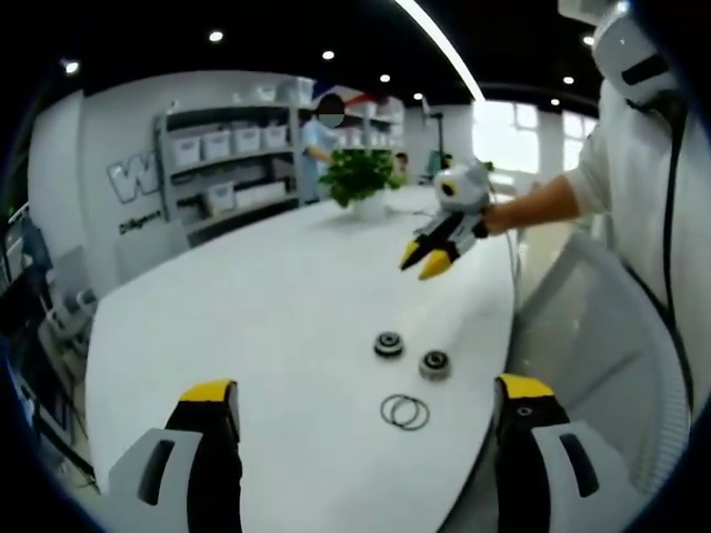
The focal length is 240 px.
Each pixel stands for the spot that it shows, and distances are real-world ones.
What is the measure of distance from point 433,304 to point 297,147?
2396mm

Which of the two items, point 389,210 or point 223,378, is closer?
point 223,378

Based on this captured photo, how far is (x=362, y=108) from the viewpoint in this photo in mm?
3027

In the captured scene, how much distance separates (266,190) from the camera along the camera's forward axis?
2.436 metres

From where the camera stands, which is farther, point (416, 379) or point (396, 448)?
point (416, 379)

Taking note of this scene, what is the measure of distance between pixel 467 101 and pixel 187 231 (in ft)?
18.302

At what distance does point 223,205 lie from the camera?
80.04 inches

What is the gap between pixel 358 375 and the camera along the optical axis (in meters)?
0.288

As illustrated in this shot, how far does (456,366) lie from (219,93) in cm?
332.1

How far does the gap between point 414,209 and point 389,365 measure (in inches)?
36.65

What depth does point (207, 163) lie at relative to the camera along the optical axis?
1.593 meters

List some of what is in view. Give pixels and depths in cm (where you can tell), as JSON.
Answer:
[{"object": "rings", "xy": [406, 413]}, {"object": "potted plant", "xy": [361, 173], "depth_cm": 84.0}]

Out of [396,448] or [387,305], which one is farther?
[387,305]

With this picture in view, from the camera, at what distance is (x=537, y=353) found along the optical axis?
251mm

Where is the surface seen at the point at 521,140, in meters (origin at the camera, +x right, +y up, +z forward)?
(3.303, 2.713, 3.472)

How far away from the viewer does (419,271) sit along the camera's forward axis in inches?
21.01

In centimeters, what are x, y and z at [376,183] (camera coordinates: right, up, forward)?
(5.6, 33.7, 85.7)

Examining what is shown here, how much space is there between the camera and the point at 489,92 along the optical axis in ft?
11.192
